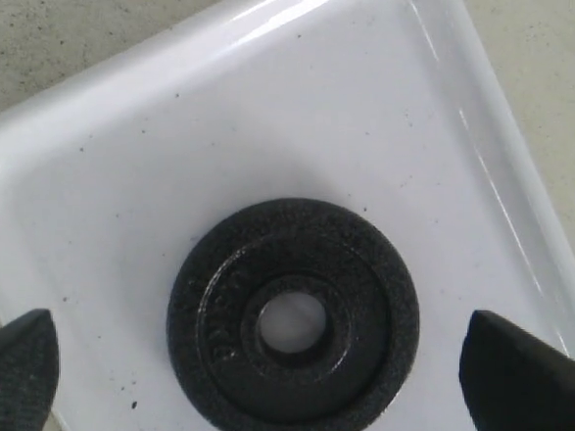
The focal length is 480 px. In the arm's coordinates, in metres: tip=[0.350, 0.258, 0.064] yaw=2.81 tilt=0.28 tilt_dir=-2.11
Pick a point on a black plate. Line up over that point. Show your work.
Black plate: pixel (294, 322)
Where the gripper would land: (254, 290)
Error right in the picture ~ 0.016 m
Error up in the picture ~ -0.016 m
Picture right, in the arm's axes = (cos(yaw), sin(yaw)) = (cos(2.81), sin(2.81)) = (-0.946, 0.326)
Picture up, in the arm's axes = (-sin(yaw), cos(yaw)) = (-0.326, -0.946)
Move = error right * picture right + error up * picture up = 0.016 * (-0.946, 0.326) + (-0.016) * (-0.326, -0.946) = (-0.010, 0.020) m
Goal = tip + move = (0.350, 0.258) + (-0.010, 0.020) = (0.340, 0.278) m
Length of the move = sqrt((-0.010)**2 + 0.020**2) = 0.022 m
Lined up before the move (within 0.02 m)? 0.022 >= 0.02, so no
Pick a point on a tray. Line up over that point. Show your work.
Tray: pixel (248, 118)
Where the gripper would land: (254, 290)
Error right in the picture ~ -0.003 m
Error up in the picture ~ 0.063 m
Picture right, in the arm's axes = (cos(yaw), sin(yaw)) = (cos(2.81), sin(2.81)) = (-0.946, 0.326)
Picture up, in the arm's axes = (-sin(yaw), cos(yaw)) = (-0.326, -0.946)
Move = error right * picture right + error up * picture up = -0.003 * (-0.946, 0.326) + 0.063 * (-0.326, -0.946) = (-0.018, -0.061) m
Goal = tip + move = (0.350, 0.258) + (-0.018, -0.061) = (0.332, 0.197) m
Length of the move = sqrt((-0.018)**2 + (-0.061)**2) = 0.064 m
Lined up before the move (within 0.02 m)? 0.064 >= 0.02, so no
